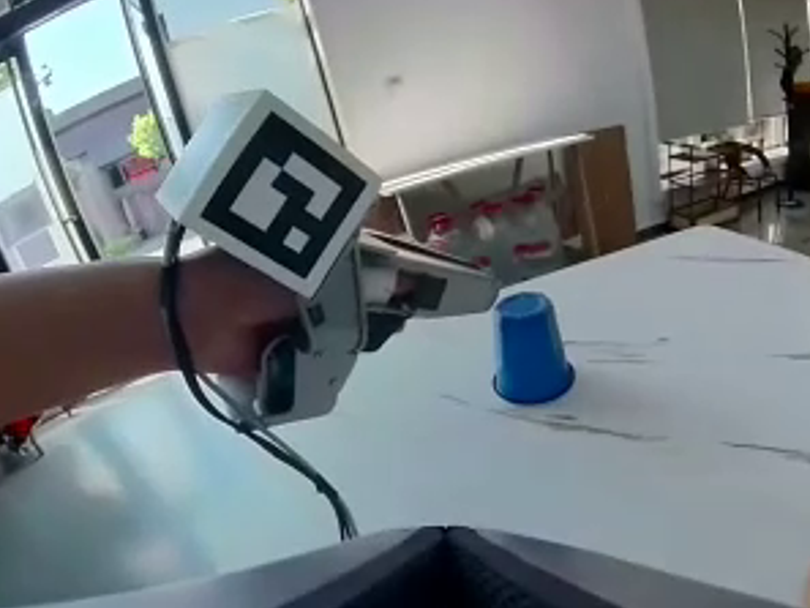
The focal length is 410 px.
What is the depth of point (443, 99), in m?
2.455
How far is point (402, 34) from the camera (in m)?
2.225
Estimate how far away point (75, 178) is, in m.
2.079
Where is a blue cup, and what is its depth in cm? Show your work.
Position in the image: (530, 347)
Edges: (534, 293), (534, 404)
Span in pixels = 404 - 293 = 111 px
Real span: about 9.4 cm
Distance = focal length * real span / span in pixels = 410 * 9.4 / 111 = 34.7 cm
